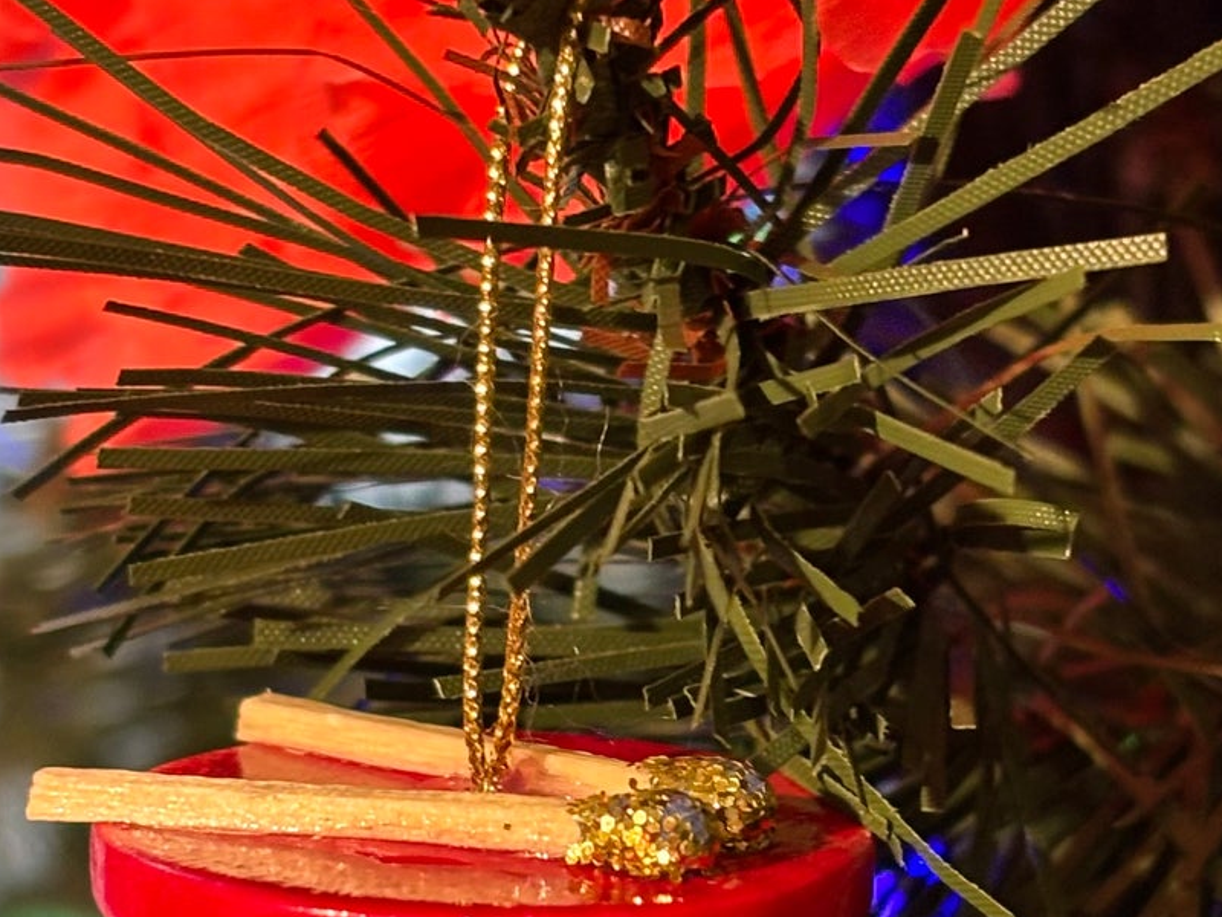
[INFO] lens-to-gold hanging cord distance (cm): 21.2
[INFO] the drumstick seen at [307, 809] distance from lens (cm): 21.5
